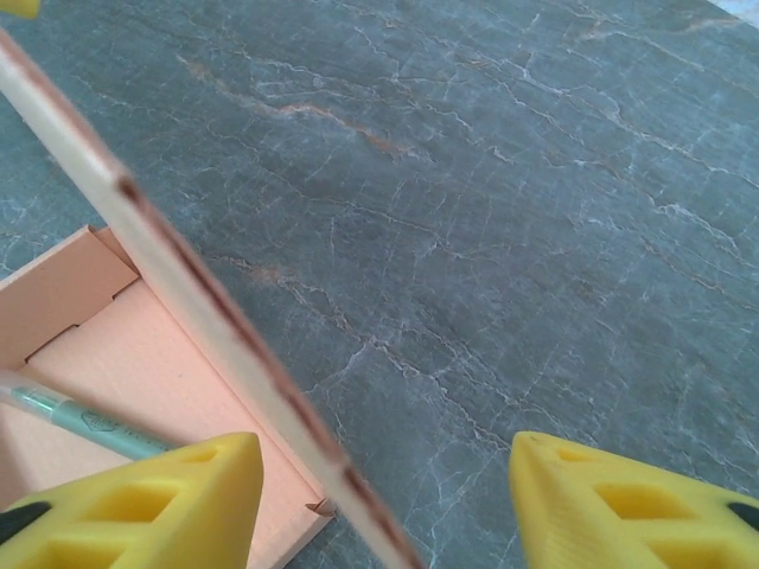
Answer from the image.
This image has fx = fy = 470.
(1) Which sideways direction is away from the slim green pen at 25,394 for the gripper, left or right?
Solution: Right.
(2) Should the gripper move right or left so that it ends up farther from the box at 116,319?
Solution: Right.
